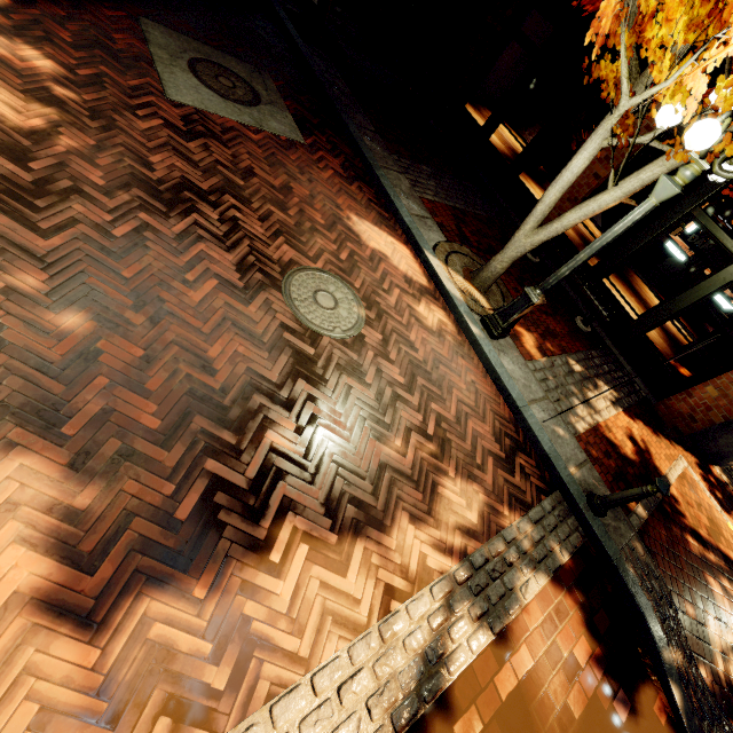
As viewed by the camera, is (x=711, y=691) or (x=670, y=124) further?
(x=711, y=691)

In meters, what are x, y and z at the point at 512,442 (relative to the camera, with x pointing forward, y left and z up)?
(4.67, -1.86, -0.97)

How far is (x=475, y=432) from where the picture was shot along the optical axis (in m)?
4.40

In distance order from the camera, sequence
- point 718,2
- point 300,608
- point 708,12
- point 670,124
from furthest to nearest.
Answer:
point 670,124 > point 708,12 > point 718,2 > point 300,608

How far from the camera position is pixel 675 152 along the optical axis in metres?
3.85

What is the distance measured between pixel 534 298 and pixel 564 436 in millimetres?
1970

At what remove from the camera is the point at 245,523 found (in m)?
2.57

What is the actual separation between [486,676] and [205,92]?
7540mm

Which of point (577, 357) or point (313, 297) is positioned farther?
point (577, 357)

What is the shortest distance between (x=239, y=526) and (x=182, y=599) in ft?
1.66

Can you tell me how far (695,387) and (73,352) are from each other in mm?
9466

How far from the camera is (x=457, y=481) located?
3.83 m

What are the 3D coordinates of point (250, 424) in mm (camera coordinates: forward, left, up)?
(2979, 945, -470)

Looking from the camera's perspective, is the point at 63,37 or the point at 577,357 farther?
the point at 577,357

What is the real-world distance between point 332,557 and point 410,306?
338cm

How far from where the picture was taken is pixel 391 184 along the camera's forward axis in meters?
6.55

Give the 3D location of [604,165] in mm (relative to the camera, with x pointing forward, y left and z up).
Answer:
(7766, -5036, 4259)

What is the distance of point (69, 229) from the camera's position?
306cm

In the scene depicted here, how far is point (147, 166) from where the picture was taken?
390 cm

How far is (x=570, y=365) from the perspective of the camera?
6492mm

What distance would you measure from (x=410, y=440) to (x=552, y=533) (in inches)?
79.9

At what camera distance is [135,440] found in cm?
249

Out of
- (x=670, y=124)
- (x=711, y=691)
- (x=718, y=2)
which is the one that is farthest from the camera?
(x=711, y=691)
